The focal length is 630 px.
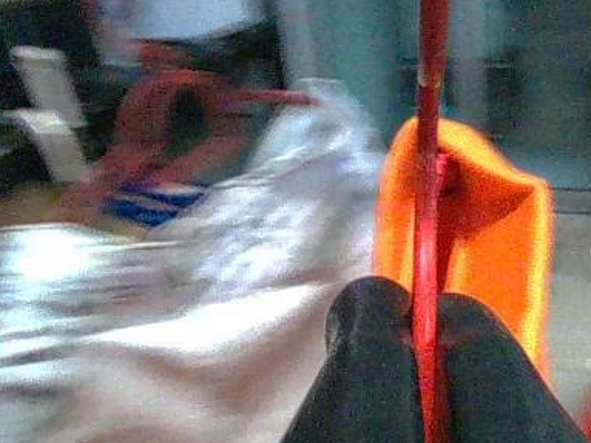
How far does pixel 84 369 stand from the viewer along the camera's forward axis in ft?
1.186

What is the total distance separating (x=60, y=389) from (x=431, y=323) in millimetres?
318

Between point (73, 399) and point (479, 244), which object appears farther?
point (73, 399)

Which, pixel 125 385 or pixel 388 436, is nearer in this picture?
pixel 388 436

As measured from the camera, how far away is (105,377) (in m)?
0.369

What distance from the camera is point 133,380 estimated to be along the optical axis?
0.379 metres

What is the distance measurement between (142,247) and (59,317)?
5.9 centimetres

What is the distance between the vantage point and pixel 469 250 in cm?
14.3

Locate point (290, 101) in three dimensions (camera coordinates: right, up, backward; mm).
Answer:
(-3, 98, -525)

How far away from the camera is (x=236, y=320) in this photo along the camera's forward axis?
0.426 meters

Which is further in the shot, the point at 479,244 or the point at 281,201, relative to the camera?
the point at 281,201

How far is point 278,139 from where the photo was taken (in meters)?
0.501

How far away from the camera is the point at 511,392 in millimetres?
66

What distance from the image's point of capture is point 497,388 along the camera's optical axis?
0.220ft

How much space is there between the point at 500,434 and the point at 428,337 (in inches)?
0.87

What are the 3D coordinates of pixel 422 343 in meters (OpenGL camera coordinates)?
(0.017, -0.016, -0.081)

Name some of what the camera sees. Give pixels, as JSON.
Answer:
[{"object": "red hanger", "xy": [434, 116]}]
